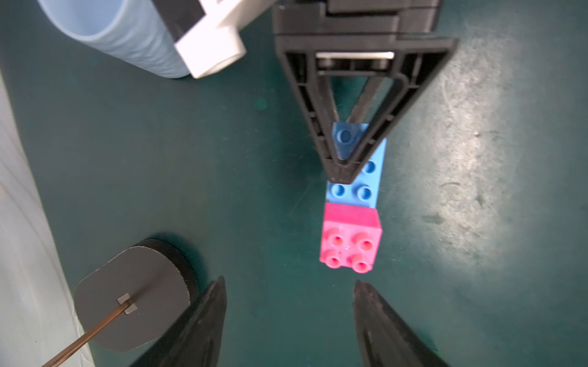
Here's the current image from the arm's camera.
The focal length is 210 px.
**Question:** What lateral direction in this image must the pink brick located at (349, 245) travel to become aligned with the gripper?
**Answer:** Left.

**Question:** Judging by the photo, is the light blue long brick located at (352, 190) left of the gripper fingertips or right of them?
**Answer:** Right.

